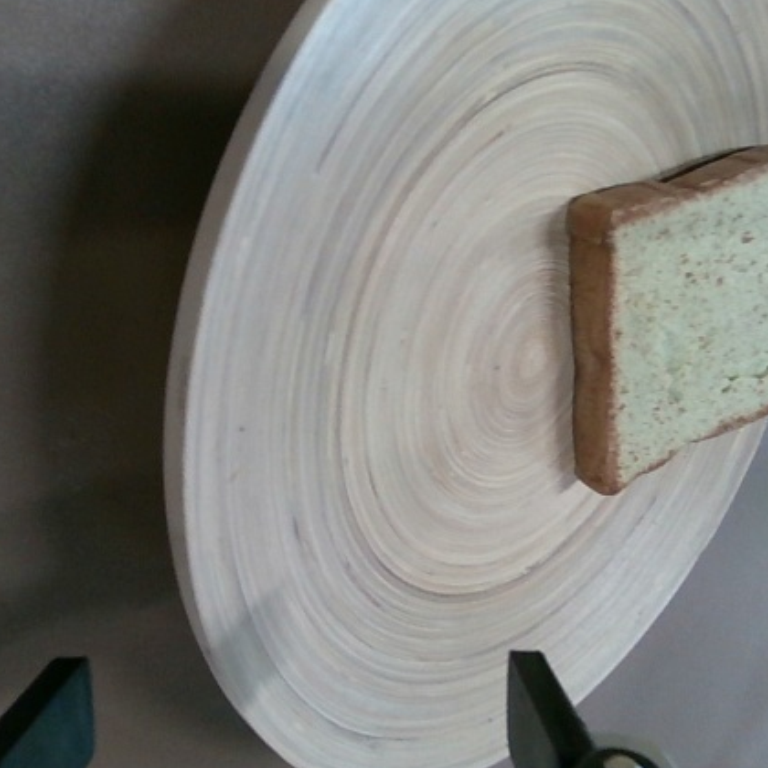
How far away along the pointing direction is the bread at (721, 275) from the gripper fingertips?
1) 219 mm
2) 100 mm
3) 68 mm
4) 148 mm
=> 2) 100 mm
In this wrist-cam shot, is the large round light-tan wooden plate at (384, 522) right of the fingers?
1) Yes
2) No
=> 1) Yes
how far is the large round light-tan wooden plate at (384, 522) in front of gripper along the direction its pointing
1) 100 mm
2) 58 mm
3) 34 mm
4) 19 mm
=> 2) 58 mm
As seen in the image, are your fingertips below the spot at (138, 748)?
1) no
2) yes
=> 1) no
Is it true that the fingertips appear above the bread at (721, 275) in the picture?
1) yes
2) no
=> 2) no
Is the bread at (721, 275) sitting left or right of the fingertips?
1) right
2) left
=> 1) right
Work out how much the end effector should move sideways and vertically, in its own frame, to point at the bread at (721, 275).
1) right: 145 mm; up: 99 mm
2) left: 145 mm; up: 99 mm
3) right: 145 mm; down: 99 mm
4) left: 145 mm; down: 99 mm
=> 1) right: 145 mm; up: 99 mm
